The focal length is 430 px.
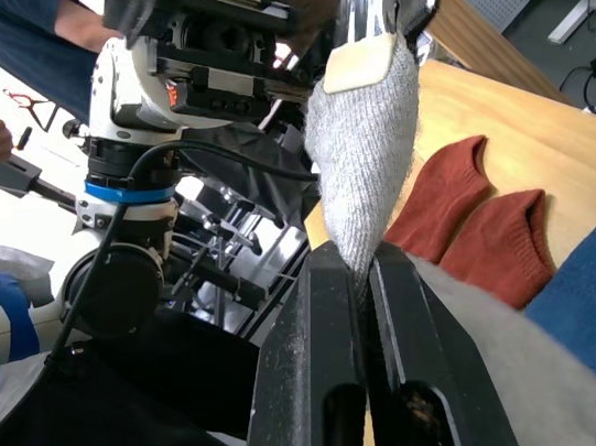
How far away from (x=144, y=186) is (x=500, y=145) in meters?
0.278

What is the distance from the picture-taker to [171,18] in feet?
0.506

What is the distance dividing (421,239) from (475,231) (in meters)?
0.060

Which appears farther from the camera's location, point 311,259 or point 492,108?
point 492,108

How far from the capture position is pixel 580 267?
0.237 metres

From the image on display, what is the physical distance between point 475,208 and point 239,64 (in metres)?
0.245

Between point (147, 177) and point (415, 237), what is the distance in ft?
0.757

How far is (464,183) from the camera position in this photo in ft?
1.167

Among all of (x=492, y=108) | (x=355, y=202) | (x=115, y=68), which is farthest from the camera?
(x=492, y=108)

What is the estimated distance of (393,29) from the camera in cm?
10.1

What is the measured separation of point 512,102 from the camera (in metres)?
0.360

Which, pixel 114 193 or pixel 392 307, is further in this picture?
pixel 114 193

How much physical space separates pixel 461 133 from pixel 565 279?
0.655ft

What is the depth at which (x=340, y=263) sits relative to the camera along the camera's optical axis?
0.258ft

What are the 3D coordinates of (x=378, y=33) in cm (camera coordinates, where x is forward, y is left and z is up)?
(10.2, -1.9, 4.6)

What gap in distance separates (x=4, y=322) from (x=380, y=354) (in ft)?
0.947

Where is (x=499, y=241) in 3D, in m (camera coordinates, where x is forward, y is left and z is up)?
(0.294, -0.139, -0.013)

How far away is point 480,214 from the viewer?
1.064 ft

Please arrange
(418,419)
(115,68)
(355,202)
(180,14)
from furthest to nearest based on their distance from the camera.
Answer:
1. (115,68)
2. (180,14)
3. (355,202)
4. (418,419)

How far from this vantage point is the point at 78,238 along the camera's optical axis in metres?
0.290

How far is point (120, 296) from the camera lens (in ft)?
0.944

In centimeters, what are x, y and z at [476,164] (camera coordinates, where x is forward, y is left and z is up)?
(35.5, -15.0, 4.8)

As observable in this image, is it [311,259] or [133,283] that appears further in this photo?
[133,283]
